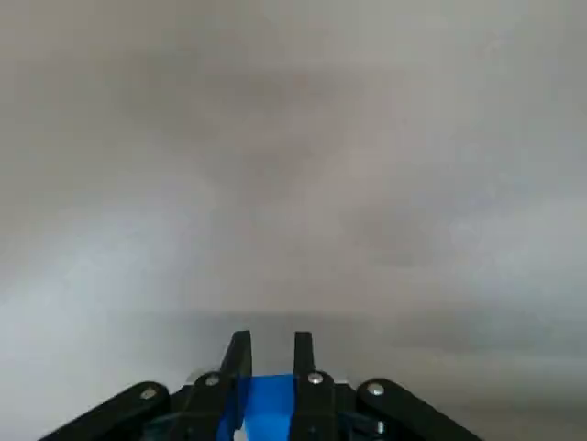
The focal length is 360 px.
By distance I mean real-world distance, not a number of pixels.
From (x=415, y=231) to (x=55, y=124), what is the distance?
0.21 meters

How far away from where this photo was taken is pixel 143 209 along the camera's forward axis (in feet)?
0.68

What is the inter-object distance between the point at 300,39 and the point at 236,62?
0.108 ft

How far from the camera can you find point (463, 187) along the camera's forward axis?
0.18 m

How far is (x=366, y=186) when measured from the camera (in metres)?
0.18

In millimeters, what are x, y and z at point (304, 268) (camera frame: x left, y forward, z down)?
(-5, 204, 27)

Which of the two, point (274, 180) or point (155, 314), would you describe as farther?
point (155, 314)

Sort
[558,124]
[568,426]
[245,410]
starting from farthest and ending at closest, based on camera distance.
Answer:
1. [568,426]
2. [558,124]
3. [245,410]

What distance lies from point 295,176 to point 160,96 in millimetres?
81

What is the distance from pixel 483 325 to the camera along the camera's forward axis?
0.20 m

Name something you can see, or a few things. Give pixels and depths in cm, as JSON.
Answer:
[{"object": "blue cube", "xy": [267, 402], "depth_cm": 12.7}]

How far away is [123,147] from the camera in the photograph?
0.20 m

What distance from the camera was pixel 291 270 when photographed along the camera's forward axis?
20.6 cm

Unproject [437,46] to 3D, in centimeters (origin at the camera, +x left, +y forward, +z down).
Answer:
(-6.4, 15.7, -7.8)

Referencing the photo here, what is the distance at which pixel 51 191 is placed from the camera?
0.21 m

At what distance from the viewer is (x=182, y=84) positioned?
0.18 m

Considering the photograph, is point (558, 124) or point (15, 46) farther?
point (15, 46)

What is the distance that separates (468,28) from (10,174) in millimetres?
259
